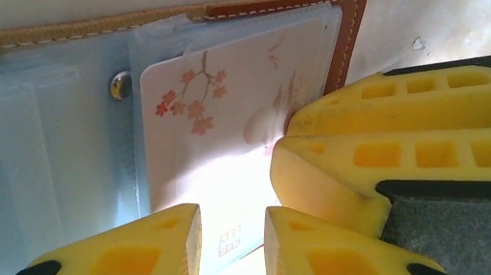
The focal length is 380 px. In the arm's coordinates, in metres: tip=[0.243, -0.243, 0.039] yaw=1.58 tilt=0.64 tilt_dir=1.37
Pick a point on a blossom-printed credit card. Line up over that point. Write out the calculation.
Blossom-printed credit card: at (217, 130)
Going straight down, the gripper lands at: (198, 183)
Offset right in the image ≈ 0.007 m
Offset up in the image ≈ 0.015 m
Image right, in the arm's axes = (cos(yaw), sin(yaw)) = (cos(1.58), sin(1.58)) = (-0.009, 1.000)
Image up, in the arm's axes = (-sin(yaw), cos(yaw)) = (-1.000, -0.009)
Move = offset right * image right + offset up * image up = 0.007 * (-0.009, 1.000) + 0.015 * (-1.000, -0.009) = (-0.015, 0.007) m
New position = tip + move = (0.243, -0.243) + (-0.015, 0.007) = (0.228, -0.236) m
Length of the move = sqrt((-0.015)^2 + 0.007^2) = 0.017 m
Already lined up (within 0.02 m)? 0.017 < 0.02, so yes
